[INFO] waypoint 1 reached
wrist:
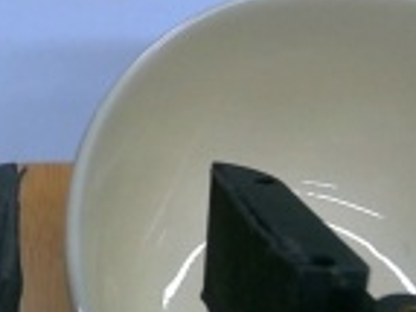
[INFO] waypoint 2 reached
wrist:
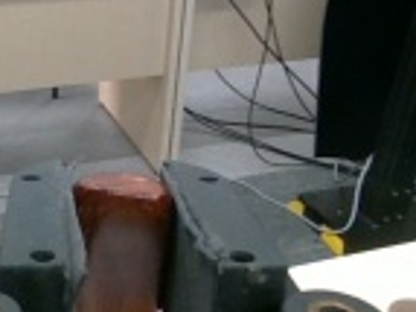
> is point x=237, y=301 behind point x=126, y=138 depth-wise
nope
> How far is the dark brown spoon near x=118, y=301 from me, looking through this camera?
Somewhere near 9.2 centimeters.
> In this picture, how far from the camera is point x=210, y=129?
About 222.7 centimeters from the camera.
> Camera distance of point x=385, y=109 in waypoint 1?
Its depth is about 16.4 centimeters.
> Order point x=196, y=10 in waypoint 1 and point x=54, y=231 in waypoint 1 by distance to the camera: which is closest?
Pretty sure it's point x=54, y=231 in waypoint 1.
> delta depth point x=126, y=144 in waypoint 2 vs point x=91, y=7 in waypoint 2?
About 51.4 centimeters further away.
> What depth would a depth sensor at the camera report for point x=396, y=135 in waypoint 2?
It's 167.4 centimeters away.
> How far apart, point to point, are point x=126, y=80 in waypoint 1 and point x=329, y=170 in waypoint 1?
Estimated: 7.2 centimeters.
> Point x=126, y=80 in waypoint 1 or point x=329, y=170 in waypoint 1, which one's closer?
Going with point x=126, y=80 in waypoint 1.
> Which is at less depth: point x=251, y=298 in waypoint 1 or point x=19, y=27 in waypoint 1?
Should be point x=251, y=298 in waypoint 1.
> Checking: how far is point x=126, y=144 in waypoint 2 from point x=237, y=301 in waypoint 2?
roughly 202.1 centimeters
